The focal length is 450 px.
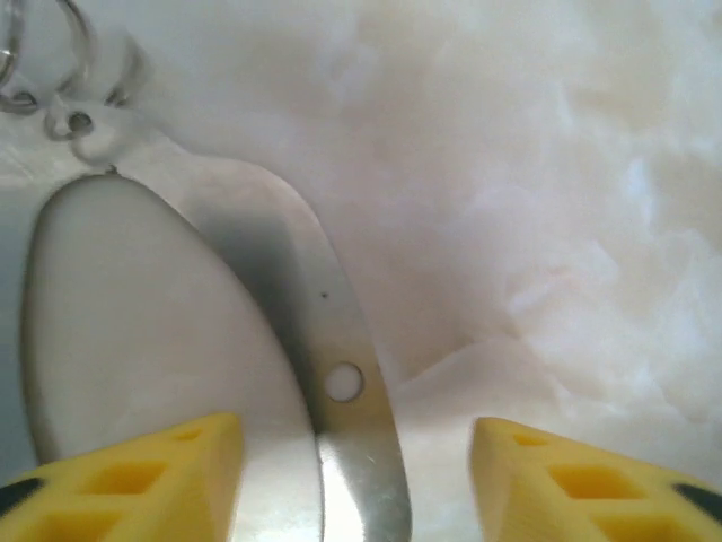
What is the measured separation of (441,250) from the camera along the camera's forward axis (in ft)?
0.34

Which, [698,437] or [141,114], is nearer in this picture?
[141,114]

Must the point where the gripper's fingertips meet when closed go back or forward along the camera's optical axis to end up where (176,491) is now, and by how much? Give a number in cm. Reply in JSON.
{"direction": "back", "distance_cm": 3.1}

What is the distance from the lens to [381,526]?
10.6cm

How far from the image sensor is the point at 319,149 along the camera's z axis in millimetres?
97

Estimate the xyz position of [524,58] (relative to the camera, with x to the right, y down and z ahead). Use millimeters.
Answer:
(41, -52, 106)

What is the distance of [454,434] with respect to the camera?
109 mm

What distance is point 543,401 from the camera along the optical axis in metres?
0.11

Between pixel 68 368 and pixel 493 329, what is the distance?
0.09 metres

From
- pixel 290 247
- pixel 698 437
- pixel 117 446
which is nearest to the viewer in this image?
pixel 117 446

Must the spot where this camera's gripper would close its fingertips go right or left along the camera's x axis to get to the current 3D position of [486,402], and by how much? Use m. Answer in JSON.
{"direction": "right", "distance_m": 0.032}

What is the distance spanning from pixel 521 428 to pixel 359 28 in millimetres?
90

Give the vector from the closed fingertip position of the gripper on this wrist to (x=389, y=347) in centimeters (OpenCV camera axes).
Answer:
(0.8, -1.7, 1.0)

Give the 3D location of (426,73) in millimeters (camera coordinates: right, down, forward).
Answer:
(17, -46, 101)

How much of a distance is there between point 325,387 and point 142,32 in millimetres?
83

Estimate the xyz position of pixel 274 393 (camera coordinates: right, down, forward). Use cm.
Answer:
(-1.7, 2.6, 9.8)

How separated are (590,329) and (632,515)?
0.211 ft

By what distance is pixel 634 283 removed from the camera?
0.387 ft

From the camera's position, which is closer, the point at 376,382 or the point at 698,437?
the point at 376,382

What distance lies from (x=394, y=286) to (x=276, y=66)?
0.178 feet

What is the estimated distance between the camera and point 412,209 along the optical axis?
103 mm

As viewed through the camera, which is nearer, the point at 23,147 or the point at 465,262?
the point at 23,147

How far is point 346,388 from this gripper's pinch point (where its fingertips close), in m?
0.01

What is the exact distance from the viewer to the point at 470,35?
0.337 ft

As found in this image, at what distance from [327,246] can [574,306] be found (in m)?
0.07

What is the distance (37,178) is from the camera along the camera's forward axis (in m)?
0.09

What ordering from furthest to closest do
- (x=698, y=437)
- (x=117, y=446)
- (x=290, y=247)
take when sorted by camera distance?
(x=698, y=437), (x=290, y=247), (x=117, y=446)
